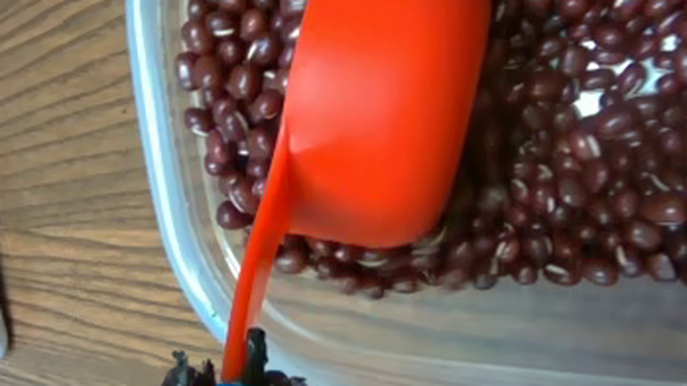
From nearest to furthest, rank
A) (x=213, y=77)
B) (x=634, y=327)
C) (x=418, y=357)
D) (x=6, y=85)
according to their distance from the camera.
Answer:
(x=213, y=77)
(x=634, y=327)
(x=418, y=357)
(x=6, y=85)

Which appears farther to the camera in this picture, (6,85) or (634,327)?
(6,85)

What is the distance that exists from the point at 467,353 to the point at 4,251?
214 millimetres

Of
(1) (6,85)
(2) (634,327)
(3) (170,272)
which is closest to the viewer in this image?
(2) (634,327)

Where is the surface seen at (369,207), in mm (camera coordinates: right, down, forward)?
(4, 3, 117)

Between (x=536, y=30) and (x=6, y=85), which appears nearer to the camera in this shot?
(x=536, y=30)

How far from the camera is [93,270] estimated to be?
25.4 centimetres

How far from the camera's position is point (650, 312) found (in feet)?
0.539

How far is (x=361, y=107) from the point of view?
0.110m

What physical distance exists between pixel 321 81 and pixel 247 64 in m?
0.027

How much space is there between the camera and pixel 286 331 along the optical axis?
0.701 ft

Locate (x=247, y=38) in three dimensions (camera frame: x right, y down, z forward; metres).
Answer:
(-0.020, -0.032, 0.129)

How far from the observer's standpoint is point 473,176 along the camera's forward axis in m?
0.142

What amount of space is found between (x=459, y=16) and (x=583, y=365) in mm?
103

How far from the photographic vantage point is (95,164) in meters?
0.243

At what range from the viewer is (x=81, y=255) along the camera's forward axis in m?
0.255

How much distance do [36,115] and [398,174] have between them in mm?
200

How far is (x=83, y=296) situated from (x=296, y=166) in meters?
0.184

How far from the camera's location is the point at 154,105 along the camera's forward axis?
5.00 inches

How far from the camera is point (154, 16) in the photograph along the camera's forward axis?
0.124 m

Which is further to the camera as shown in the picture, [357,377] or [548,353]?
[357,377]

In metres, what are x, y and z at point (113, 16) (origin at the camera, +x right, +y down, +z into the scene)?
(-0.086, -0.066, 0.226)

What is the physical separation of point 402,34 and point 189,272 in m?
0.064
